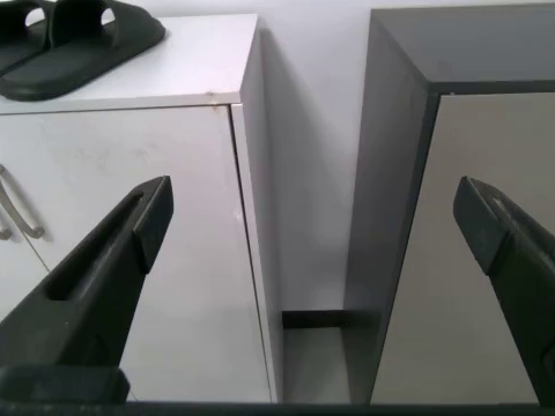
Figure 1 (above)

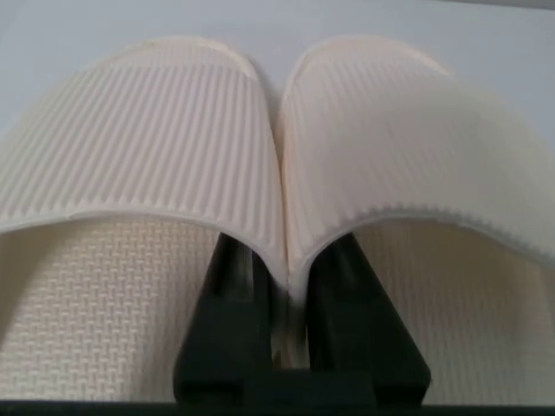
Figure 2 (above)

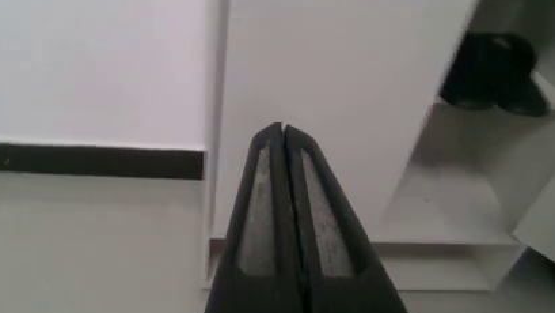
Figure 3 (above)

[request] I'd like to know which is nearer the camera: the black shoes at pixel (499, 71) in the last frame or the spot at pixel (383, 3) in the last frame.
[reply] The spot at pixel (383, 3) in the last frame.
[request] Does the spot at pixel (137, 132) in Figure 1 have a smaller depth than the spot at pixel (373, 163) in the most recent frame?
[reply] Yes.
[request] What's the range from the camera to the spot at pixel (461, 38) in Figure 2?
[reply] About 222 mm.
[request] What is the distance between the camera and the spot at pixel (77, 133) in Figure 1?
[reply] About 413 mm.
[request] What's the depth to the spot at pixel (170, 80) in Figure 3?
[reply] About 798 mm.
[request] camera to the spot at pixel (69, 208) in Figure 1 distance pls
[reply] About 492 mm.
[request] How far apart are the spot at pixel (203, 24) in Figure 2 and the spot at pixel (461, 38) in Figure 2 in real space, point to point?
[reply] About 150 mm.
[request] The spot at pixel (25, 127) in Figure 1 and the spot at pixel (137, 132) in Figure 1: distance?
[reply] About 119 mm.
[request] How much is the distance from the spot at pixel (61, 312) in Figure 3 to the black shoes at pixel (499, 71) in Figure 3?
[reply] About 780 mm.
